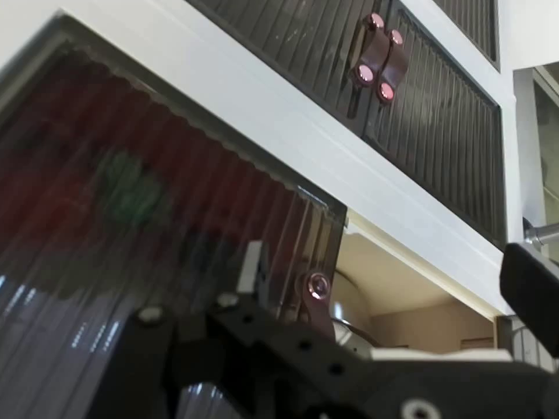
whether the spot at pixel (x=275, y=164) is farther from the viewer than the spot at pixel (x=442, y=394)
A) No
B) Yes
B
Is the spot at pixel (x=269, y=140) set back farther from the camera than the spot at pixel (x=279, y=304)?
A) Yes
B) No
A
How far is the spot at pixel (x=142, y=124) to the spot at pixel (x=21, y=107)?
A) 5.2 cm
B) 7.7 cm
A
Which is further into the scene, the spot at pixel (x=276, y=174) or the spot at pixel (x=21, y=107)?
A) the spot at pixel (x=276, y=174)
B) the spot at pixel (x=21, y=107)
A
The spot at pixel (x=142, y=124) is less than 10 cm from camera, true?
A) No
B) Yes
A
Work out how far the spot at pixel (x=269, y=140) is from the spot at pixel (x=442, y=394).
A) 20.5 cm
B) 32.9 cm
A
How far is the spot at pixel (x=276, y=174) away from the spot at pixel (x=279, y=304)?
A) 7.9 cm
B) 3.7 cm
A
